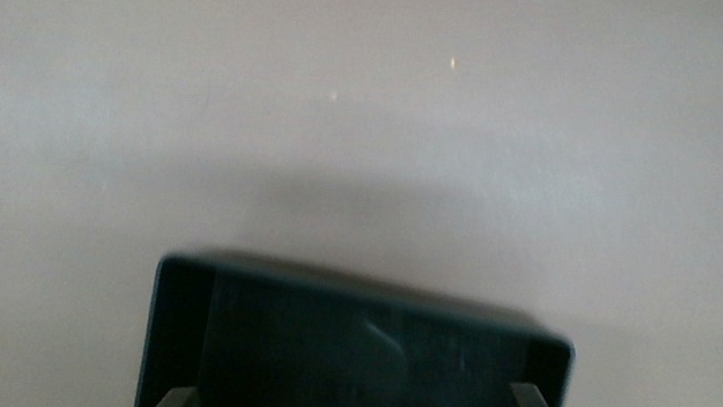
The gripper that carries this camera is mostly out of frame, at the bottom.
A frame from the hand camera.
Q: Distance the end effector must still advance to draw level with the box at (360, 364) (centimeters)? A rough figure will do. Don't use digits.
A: Thirty-one centimetres.
